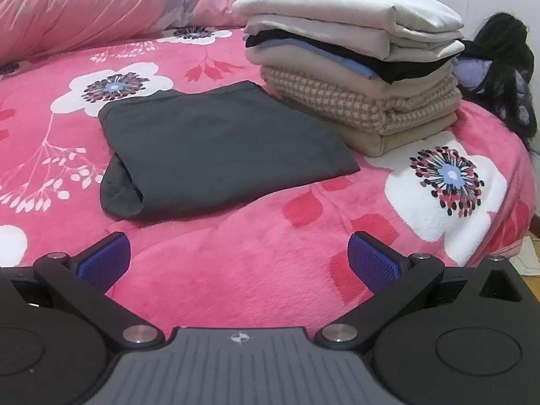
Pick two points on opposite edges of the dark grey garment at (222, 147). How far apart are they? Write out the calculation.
Physical span: about 27.6 cm
Endpoints: (111, 161), (335, 133)
Span in the image = sqrt((335 - 111)^2 + (161 - 133)^2) = 226 px
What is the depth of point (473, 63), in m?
0.549
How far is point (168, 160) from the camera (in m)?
0.360
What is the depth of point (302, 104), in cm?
50.1
